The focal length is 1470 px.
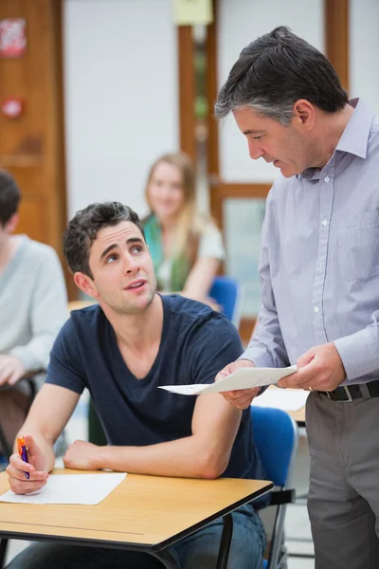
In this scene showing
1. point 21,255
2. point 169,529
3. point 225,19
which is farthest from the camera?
point 225,19

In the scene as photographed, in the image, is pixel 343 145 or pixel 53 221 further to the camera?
pixel 53 221

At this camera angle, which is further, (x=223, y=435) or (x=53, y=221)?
(x=53, y=221)

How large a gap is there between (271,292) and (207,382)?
345 millimetres

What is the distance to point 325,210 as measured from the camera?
321cm

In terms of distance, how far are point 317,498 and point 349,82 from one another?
736cm

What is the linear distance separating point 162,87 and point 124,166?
0.71 meters

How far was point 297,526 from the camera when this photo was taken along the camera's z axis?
19.1 feet

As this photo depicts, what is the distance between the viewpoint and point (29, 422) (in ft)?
13.1

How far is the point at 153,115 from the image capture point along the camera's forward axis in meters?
11.2

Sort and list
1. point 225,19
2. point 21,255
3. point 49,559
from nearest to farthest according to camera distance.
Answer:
point 49,559
point 21,255
point 225,19

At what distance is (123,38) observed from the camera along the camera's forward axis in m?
11.2

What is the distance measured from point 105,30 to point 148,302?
748cm

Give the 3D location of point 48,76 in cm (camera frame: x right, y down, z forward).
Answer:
(-108, -159, 1129)

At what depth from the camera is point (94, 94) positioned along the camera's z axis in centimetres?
1141

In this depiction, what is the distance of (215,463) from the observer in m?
3.60

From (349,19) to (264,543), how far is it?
7221 mm

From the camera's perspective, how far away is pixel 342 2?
1034cm

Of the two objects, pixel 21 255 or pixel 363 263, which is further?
pixel 21 255

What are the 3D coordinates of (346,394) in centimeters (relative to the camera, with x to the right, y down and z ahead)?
(34, 24, 317)

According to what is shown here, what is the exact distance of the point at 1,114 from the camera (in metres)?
11.5

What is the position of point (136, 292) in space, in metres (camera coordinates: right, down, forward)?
(-0.14, 0.02, 4.03)

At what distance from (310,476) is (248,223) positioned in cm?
783
